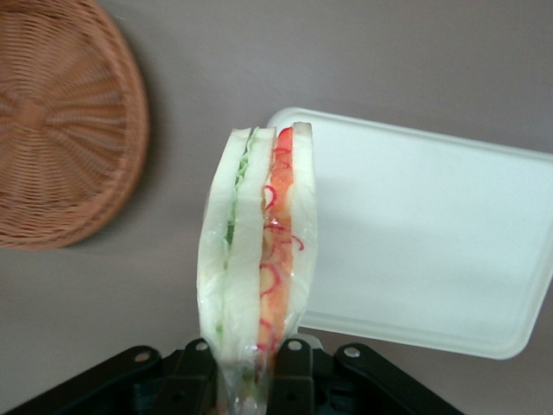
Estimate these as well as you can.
<question>How far off is the sandwich near [257, 260] from whoever took this picture?</question>
<answer>12.5 cm</answer>
<question>Using depth, how far is the sandwich near [257, 260] from point [497, 258]?</question>
<answer>40.8 cm</answer>
<question>Which one is farther, camera-wise: point [171, 65] or point [537, 364]?</question>
<answer>Point [537, 364]</answer>
<question>farther from camera: point [284, 190] or point [454, 203]?</question>
<answer>Point [454, 203]</answer>
<question>How far is point [284, 190] to point [409, 221]?</question>
<answer>30.8 cm</answer>
<question>How far back from the lens is point [409, 221]?</question>
<answer>41.0 cm</answer>
<question>Is point [261, 400] nearer the camera than point [497, 258] is? Reply YES or NO.</question>
<answer>YES</answer>
<question>Between point [454, 203] and point [537, 364], how far is it?</question>
<answer>25.5 cm</answer>
